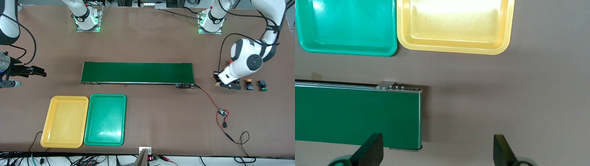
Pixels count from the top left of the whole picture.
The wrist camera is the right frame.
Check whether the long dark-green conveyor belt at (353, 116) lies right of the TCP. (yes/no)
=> no
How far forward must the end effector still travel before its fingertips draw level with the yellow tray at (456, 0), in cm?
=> about 30.6 cm
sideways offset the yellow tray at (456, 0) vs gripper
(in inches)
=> 0.9 in right
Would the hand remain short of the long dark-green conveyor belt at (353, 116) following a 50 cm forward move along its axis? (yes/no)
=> no
